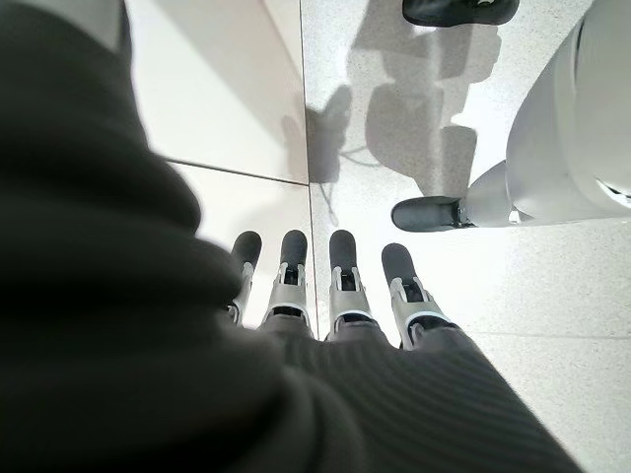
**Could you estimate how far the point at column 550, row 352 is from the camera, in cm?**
51.3 centimetres

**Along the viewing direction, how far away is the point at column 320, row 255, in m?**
0.576 metres

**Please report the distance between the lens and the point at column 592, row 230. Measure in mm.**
477 millimetres

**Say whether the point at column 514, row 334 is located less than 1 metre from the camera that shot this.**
Yes

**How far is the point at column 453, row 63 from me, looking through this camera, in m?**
0.510 metres

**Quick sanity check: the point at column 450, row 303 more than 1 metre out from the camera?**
No

